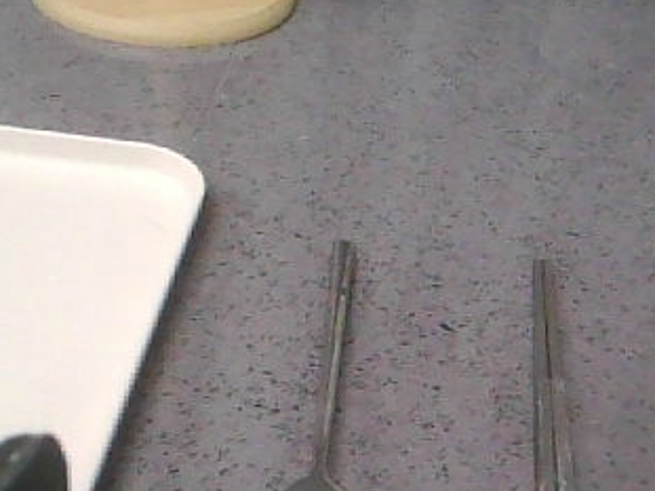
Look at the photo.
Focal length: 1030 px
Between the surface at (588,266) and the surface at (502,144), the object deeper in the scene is the surface at (502,144).
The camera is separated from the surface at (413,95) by 54 centimeters.
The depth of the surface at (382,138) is 50 centimeters.
